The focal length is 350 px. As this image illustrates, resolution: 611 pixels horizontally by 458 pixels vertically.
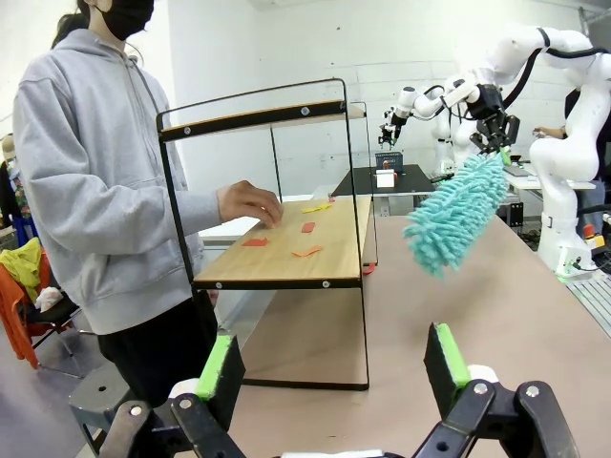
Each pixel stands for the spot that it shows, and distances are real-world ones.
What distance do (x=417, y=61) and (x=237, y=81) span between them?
5.593 ft

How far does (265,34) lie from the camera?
3.02 metres

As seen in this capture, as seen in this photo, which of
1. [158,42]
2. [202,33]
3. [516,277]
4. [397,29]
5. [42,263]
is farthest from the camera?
[397,29]

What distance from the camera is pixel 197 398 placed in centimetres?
9.7

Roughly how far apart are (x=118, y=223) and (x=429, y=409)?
466 millimetres

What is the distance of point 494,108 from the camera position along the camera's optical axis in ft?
2.05

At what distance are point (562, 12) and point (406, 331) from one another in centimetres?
405.2

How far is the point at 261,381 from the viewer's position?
0.44 m

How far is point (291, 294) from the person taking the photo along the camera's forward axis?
2.244 feet

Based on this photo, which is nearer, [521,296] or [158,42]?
[521,296]

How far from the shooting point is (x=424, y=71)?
2.94 metres

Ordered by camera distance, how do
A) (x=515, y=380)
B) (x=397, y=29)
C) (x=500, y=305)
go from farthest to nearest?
1. (x=397, y=29)
2. (x=500, y=305)
3. (x=515, y=380)

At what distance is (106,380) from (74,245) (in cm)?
71.5

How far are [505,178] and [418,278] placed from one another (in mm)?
266

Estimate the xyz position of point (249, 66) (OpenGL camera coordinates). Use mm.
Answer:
(-509, 1516, -2852)

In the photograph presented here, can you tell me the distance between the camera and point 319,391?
16.31 inches

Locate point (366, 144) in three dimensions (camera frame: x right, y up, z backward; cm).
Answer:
(58.2, 87.2, -325.7)

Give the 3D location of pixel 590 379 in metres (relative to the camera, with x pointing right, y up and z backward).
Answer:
(0.377, -0.192, -0.317)

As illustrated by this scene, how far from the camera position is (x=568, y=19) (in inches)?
93.73

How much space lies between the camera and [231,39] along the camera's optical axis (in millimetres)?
2481

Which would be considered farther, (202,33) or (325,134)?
(325,134)

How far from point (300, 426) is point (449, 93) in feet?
2.18

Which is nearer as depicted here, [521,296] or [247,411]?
[247,411]
